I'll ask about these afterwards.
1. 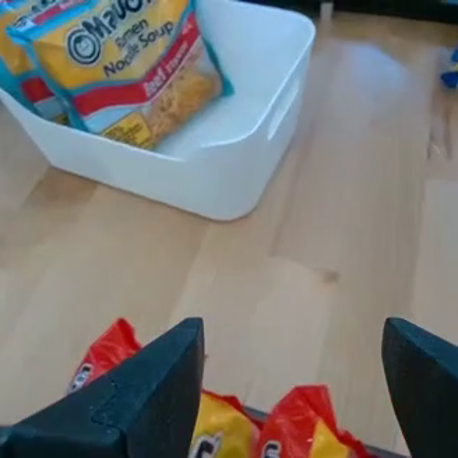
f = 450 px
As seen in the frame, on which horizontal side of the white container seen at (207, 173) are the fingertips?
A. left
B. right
B. right
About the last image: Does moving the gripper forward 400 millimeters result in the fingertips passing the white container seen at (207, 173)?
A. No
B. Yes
B. Yes
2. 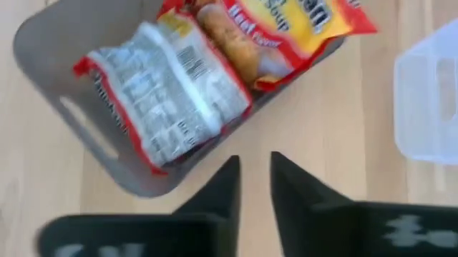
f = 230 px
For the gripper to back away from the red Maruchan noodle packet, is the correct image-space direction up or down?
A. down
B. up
A. down
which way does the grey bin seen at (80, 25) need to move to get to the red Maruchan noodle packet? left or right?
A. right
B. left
A. right
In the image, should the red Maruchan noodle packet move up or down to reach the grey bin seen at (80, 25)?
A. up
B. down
A. up
